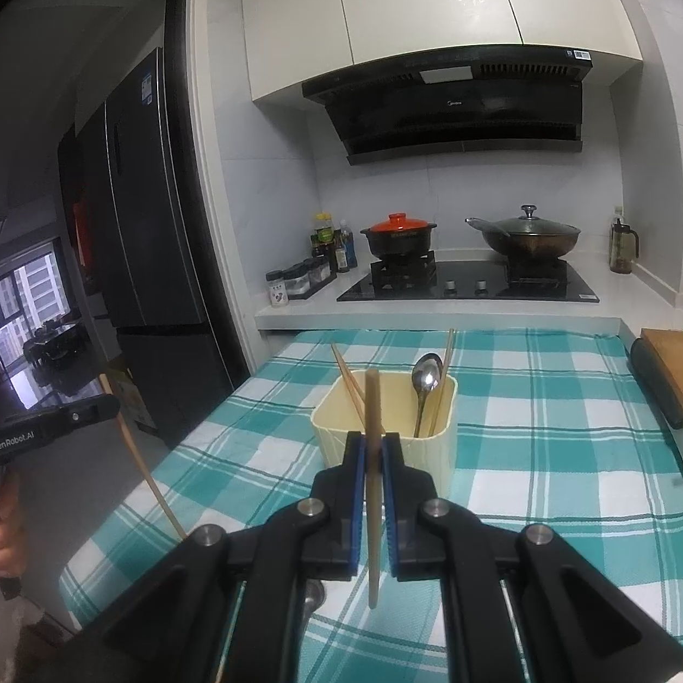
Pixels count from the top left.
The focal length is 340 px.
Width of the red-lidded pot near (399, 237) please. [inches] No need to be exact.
8 in, roughly.
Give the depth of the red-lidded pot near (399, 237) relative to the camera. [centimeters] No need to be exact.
About 97 cm from the camera.
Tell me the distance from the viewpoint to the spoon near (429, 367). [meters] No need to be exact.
It's roughly 0.43 m from the lens.
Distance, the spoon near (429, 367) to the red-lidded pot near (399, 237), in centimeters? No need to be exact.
It comes to 65 cm.
